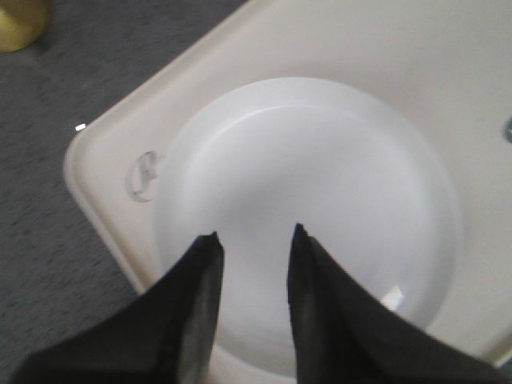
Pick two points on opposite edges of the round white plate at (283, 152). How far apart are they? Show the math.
Actual size ≈ 19.0 cm
Edges: (163, 269), (443, 167)
Size in pixels = √((443 − 163)² + (269 − 167)²) = 298 px
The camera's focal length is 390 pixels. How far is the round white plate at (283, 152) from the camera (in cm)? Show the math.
Depth = focal length × actual size / size in pixels = 390 × 19.0 / 298 = 24.9 cm
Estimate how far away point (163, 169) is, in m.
0.263
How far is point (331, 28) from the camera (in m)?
0.284
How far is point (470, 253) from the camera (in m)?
0.239
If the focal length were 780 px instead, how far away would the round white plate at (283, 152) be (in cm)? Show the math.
Depth = focal length × actual size / size in pixels = 780 × 19.0 / 298 = 49.7 cm
